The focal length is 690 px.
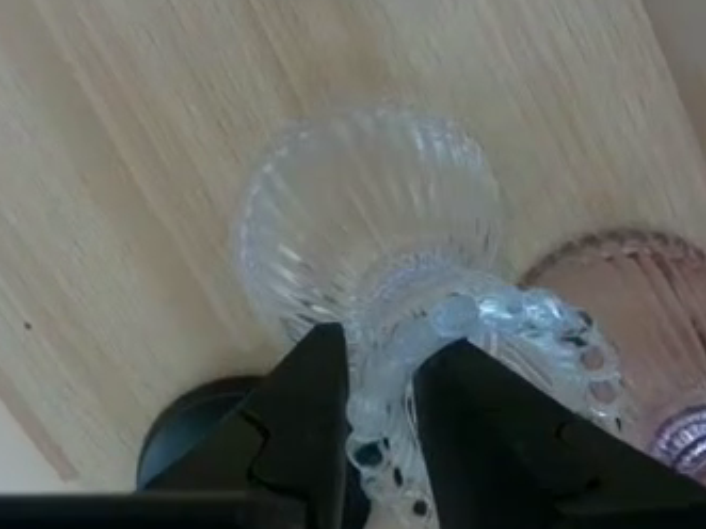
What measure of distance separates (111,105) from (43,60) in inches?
0.80

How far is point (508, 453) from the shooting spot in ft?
0.22

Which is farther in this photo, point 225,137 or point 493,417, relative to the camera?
point 225,137

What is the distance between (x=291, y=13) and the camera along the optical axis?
16.7cm

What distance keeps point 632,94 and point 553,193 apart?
0.102ft

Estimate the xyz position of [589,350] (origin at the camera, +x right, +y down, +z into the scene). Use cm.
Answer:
(4.2, 1.5, 12.5)

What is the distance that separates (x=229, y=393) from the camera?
0.20m

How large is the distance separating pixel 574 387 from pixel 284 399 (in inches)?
2.51

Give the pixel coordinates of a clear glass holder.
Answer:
[367, 237]

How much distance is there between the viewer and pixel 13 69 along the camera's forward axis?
0.17 metres

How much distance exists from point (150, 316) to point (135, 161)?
0.04 meters

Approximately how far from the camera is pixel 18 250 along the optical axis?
0.611ft

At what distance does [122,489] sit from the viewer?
21.2 centimetres

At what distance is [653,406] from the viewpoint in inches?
6.16

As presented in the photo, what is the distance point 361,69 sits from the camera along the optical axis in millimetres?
172

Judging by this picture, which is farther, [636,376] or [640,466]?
[636,376]

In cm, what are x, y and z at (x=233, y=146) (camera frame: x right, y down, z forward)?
(-3.1, -3.1, 17.8)

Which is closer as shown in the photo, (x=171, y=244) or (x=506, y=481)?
(x=506, y=481)
